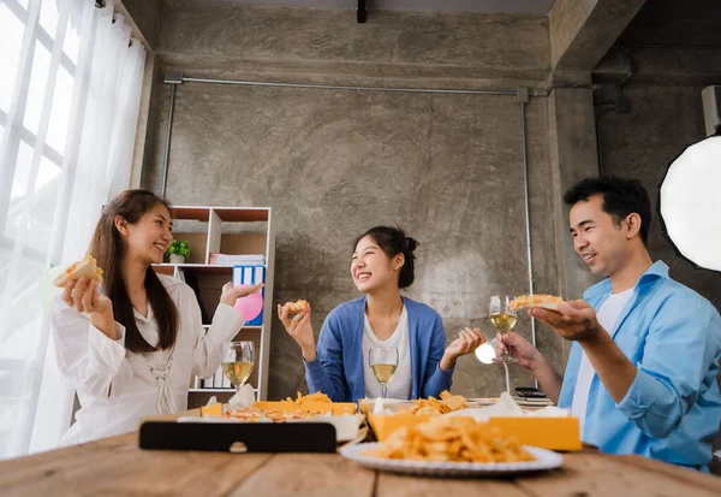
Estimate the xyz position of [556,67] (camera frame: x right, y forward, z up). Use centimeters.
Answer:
(171, 461, 157)

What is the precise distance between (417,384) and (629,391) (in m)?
1.05

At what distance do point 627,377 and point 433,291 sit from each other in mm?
3162

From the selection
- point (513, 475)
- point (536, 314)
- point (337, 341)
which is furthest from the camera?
point (337, 341)

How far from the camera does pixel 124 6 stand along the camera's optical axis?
12.9 feet

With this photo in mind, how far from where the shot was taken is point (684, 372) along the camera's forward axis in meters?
1.32

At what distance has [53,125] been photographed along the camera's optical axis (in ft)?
10.9

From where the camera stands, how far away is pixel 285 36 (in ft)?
15.3

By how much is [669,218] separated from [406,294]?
231 centimetres

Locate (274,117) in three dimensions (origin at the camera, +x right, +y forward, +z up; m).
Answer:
(-0.76, 4.68, 1.16)

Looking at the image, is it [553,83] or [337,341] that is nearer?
[337,341]

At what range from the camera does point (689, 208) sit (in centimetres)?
443

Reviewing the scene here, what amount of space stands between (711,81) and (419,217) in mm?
2943

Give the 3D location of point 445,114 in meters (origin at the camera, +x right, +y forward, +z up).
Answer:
(0.76, 4.75, 1.20)

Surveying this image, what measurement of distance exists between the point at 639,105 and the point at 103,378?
16.1 ft

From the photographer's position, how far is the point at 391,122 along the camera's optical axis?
472cm

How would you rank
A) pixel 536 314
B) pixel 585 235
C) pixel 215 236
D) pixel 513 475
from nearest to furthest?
1. pixel 513 475
2. pixel 536 314
3. pixel 585 235
4. pixel 215 236

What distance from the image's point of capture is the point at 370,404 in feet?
4.34

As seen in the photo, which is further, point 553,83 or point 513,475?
point 553,83

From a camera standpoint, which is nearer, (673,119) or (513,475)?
(513,475)

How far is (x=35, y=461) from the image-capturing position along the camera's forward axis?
2.38ft

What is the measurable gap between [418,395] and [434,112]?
321 cm

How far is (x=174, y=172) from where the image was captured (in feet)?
14.8
